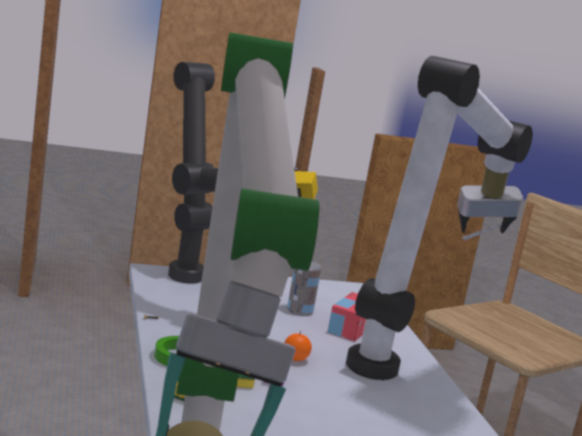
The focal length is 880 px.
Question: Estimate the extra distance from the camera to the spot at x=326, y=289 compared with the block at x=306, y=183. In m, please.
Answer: ~0.46 metres

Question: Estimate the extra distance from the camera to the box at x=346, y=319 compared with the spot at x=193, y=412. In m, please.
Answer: ~0.66 metres

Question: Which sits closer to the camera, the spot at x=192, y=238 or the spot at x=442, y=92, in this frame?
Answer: the spot at x=442, y=92

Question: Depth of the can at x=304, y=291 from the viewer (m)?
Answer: ~2.09 metres

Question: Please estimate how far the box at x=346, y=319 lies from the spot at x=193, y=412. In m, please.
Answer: ~0.72 metres

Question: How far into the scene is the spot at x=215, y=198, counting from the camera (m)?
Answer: ~1.27 metres

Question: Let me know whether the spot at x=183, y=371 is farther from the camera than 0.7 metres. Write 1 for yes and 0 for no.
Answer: 1

